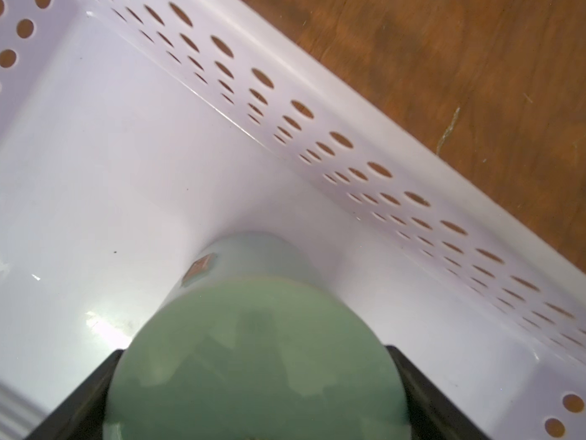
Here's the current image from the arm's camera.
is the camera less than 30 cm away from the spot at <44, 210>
Yes
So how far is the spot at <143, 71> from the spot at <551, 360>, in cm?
Just about 25.8 cm.
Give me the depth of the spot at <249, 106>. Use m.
0.112 m.
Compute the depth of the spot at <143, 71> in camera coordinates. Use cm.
Roughly 13.2 cm.
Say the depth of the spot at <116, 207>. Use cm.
Depth: 13.8 cm.
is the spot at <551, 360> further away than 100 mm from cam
Yes
